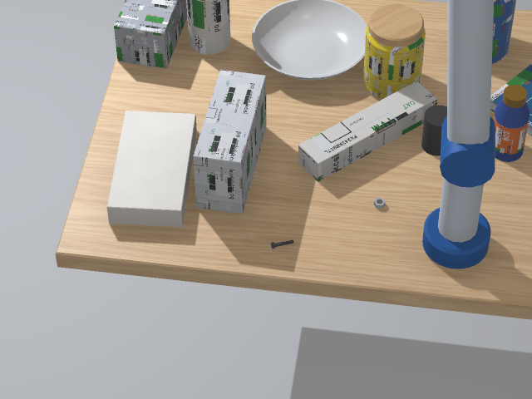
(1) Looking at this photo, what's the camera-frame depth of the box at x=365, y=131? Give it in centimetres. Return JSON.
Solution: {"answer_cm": 201}
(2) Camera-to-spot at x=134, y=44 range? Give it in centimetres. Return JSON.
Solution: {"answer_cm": 212}
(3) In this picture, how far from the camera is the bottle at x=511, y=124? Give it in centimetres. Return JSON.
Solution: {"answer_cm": 197}
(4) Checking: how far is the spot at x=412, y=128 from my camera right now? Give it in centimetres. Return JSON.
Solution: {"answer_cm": 206}
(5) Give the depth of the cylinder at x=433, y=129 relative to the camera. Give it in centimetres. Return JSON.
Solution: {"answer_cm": 199}
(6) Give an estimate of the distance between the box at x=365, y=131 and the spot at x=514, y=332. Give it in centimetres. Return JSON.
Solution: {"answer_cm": 73}
